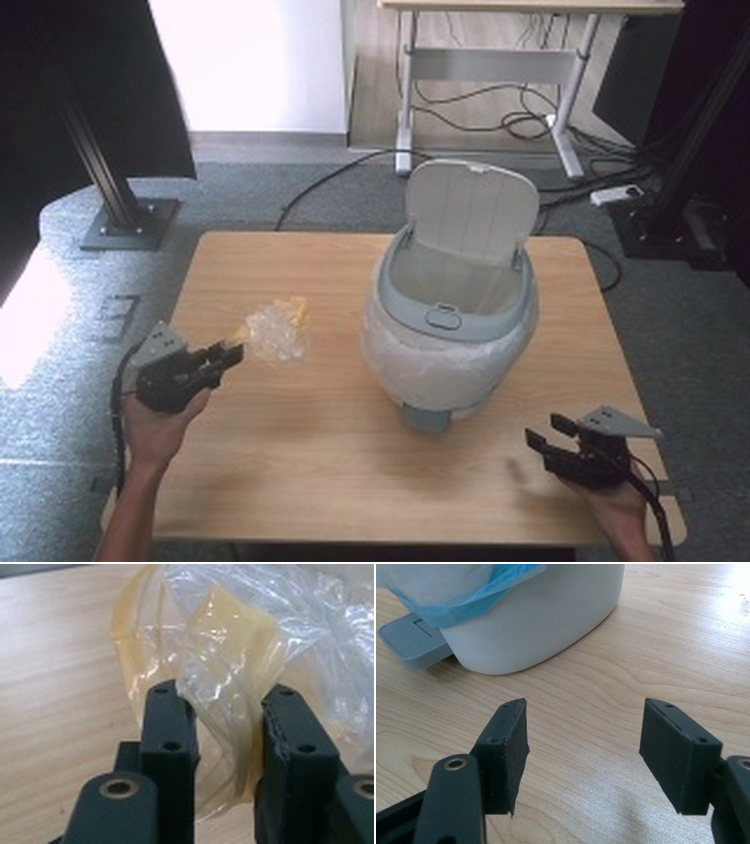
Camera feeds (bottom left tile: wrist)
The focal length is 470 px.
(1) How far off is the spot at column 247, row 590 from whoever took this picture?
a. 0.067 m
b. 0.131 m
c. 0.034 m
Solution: b
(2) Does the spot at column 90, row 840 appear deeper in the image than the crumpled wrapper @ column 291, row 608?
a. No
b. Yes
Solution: a
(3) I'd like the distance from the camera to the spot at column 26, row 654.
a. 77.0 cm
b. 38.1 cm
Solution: b
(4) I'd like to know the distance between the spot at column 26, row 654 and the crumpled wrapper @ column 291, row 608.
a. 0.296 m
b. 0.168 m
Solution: a
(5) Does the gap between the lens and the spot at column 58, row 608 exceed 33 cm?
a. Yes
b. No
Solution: a
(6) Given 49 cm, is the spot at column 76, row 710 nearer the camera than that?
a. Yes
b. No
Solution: a
